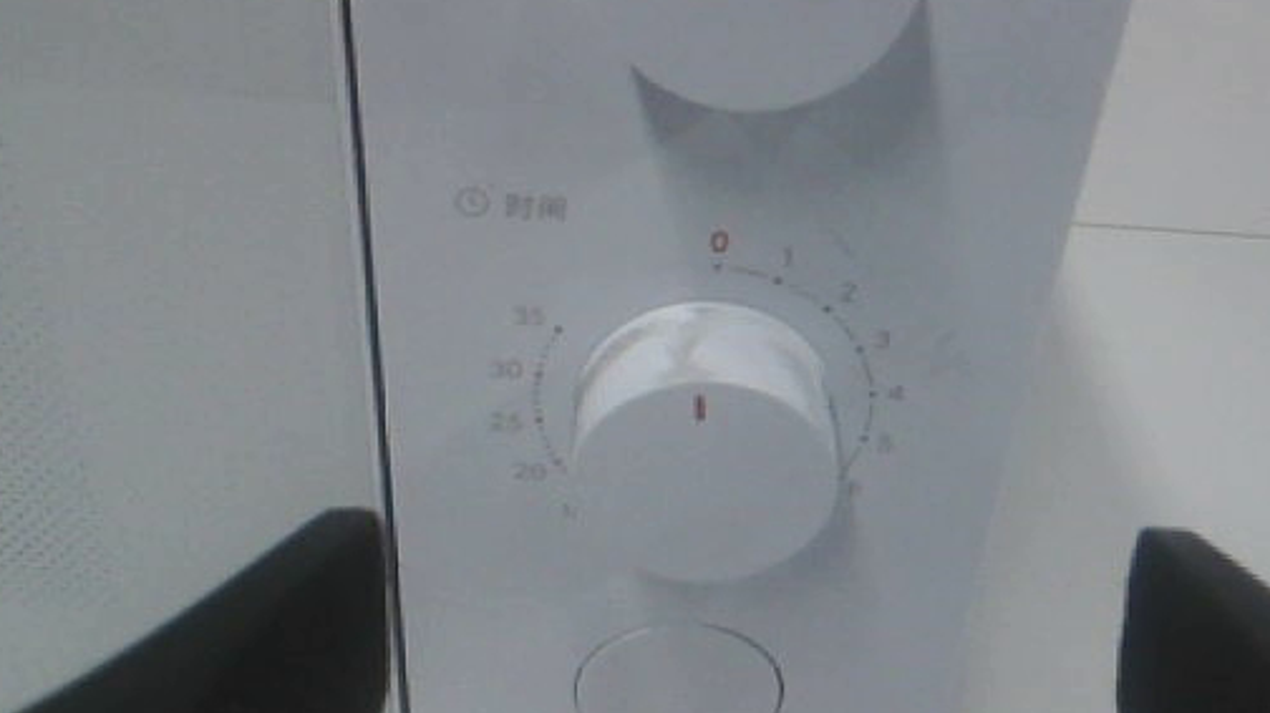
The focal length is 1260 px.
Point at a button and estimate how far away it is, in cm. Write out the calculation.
Position in the image: (681, 699)
Endpoints: (575, 707), (783, 682)
Span in the image = √((783 - 575)² + (707 - 682)²) = 209 px
Actual span ≈ 3.4 cm
Depth = focal length × actual span / span in the image = 1260 × 3.4 / 209 = 20.5 cm
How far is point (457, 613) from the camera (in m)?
0.195
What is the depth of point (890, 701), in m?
0.213
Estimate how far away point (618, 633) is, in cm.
20.0
